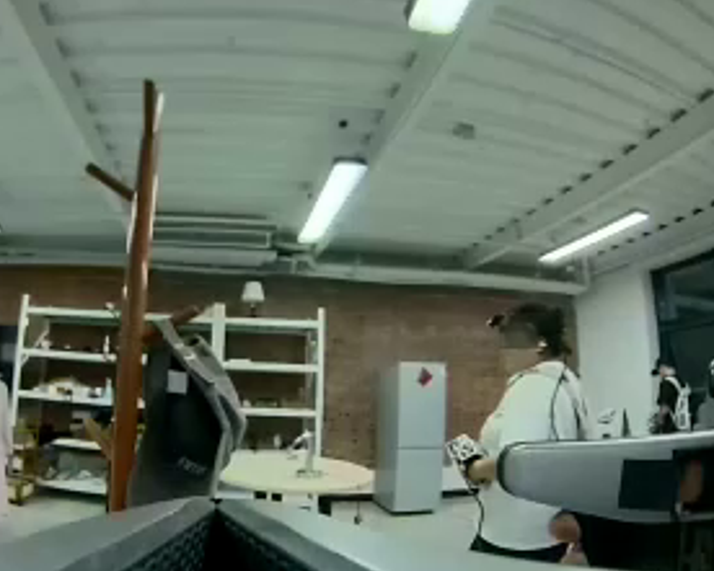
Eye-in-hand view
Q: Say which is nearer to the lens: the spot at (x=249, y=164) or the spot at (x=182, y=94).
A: The spot at (x=182, y=94).
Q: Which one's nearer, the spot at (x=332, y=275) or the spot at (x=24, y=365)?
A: The spot at (x=24, y=365).
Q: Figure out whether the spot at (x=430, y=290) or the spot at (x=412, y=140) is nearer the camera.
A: The spot at (x=412, y=140).
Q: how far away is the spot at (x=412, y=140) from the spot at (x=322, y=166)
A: Roughly 2.2 feet.
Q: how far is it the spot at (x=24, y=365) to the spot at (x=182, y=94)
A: Roughly 9.9 feet.
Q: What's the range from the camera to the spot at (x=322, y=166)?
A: Roughly 9.7 feet.
